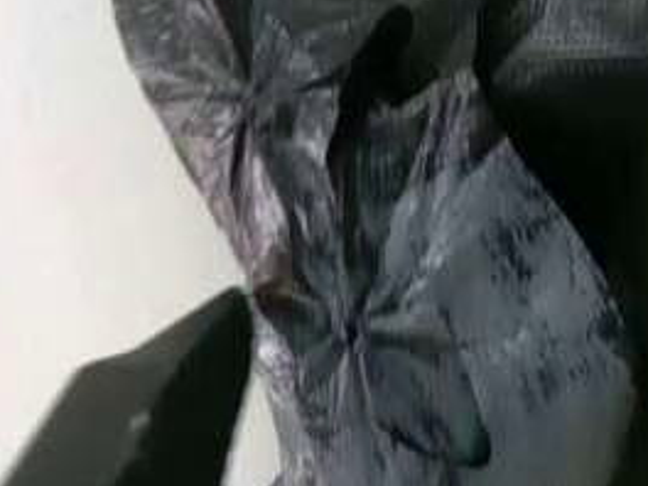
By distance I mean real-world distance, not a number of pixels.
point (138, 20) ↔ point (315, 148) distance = 4.2 cm
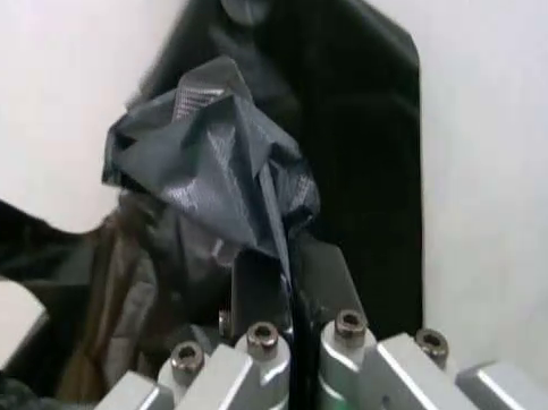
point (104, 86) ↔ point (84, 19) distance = 5.6 cm
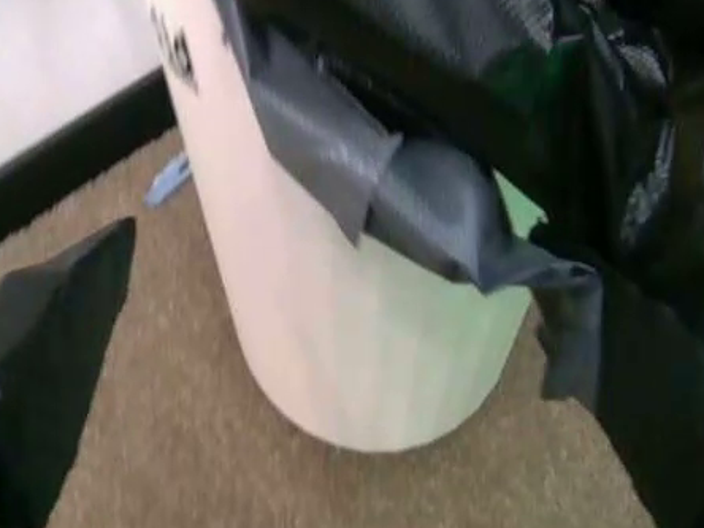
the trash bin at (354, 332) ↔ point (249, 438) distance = 13.2 cm
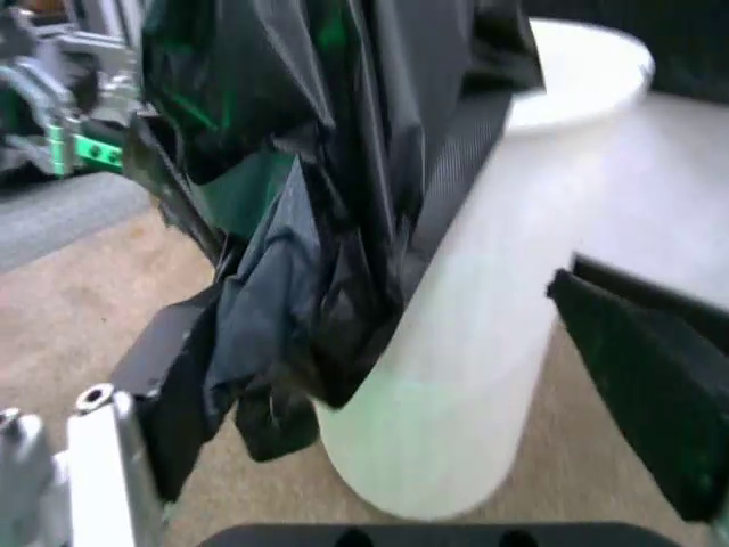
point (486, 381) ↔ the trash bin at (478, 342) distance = 3.0 cm
